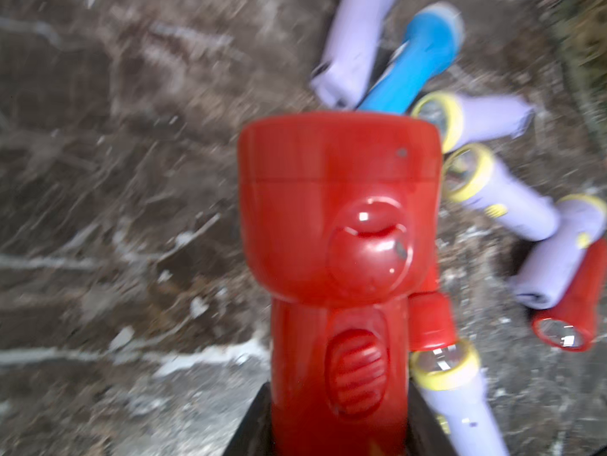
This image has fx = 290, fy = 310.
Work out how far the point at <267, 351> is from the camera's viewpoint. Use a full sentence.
The camera is separated from the point at <267, 351> by 18.5 cm.

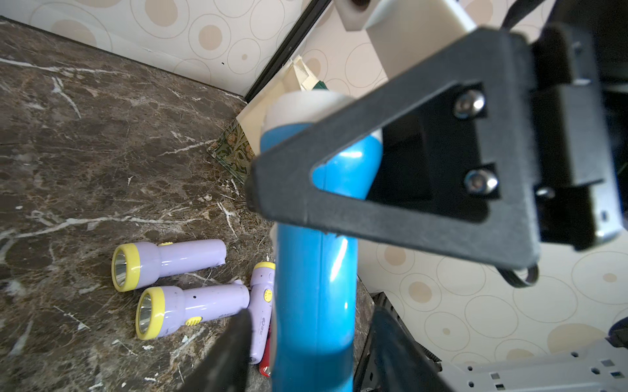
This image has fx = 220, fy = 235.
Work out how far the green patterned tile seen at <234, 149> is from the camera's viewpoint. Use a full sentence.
The camera is separated from the green patterned tile seen at <234, 149> by 44.6 cm.

